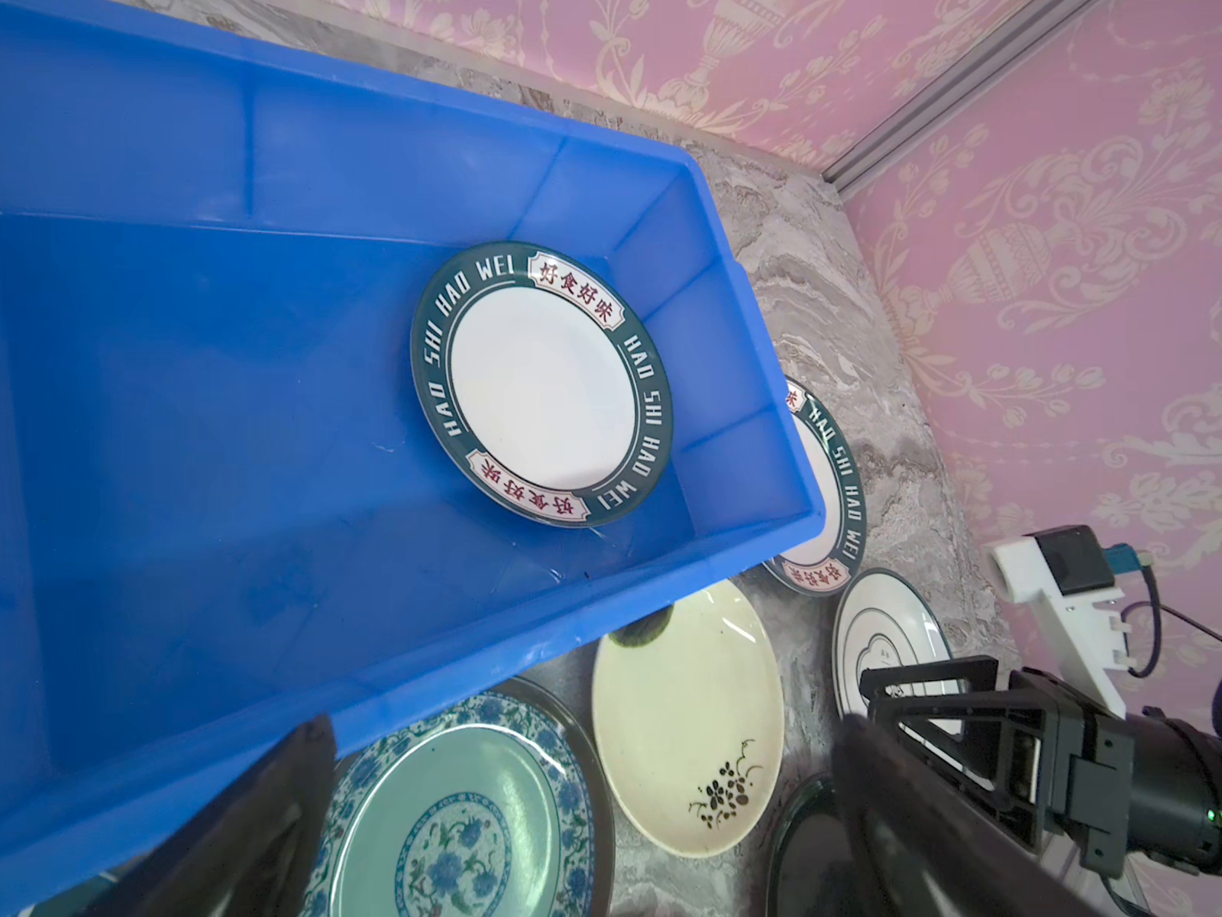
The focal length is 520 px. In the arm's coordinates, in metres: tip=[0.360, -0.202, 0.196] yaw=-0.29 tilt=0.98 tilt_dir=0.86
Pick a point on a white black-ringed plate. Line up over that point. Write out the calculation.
White black-ringed plate: pixel (815, 568)
Where the gripper would land: (434, 719)
Error right in the picture ~ 0.332 m
Error up in the picture ~ 0.088 m
Picture right, in the arm's axes = (cos(yaw), sin(yaw)) = (cos(-0.29), sin(-0.29)) = (0.958, -0.286)
Picture up, in the arm's axes = (-sin(yaw), cos(yaw)) = (0.286, 0.958)
Move = error right * picture right + error up * picture up = 0.332 * (0.958, -0.286) + 0.088 * (0.286, 0.958) = (0.343, -0.011) m
New position = tip + move = (0.360, -0.202) + (0.343, -0.011) = (0.703, -0.213) m
Distance to move = sqrt(0.343**2 + (-0.011)**2) = 0.343 m
Lined up before moving (within 0.02 m)? 0.343 >= 0.02, so no
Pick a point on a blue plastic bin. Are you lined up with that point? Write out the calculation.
Blue plastic bin: pixel (179, 545)
Where the gripper would land: (434, 719)
Error right in the picture ~ -0.086 m
Error up in the picture ~ 0.059 m
Picture right, in the arm's axes = (cos(yaw), sin(yaw)) = (cos(-0.29), sin(-0.29)) = (0.958, -0.286)
Picture up, in the arm's axes = (-sin(yaw), cos(yaw)) = (0.286, 0.958)
Move = error right * picture right + error up * picture up = -0.086 * (0.958, -0.286) + 0.059 * (0.286, 0.958) = (-0.066, 0.081) m
New position = tip + move = (0.360, -0.202) + (-0.066, 0.081) = (0.294, -0.121) m
Distance to move = sqrt((-0.066)**2 + 0.081**2) = 0.104 m
Lined up (within 0.02 m)? 0.104 >= 0.02, so no
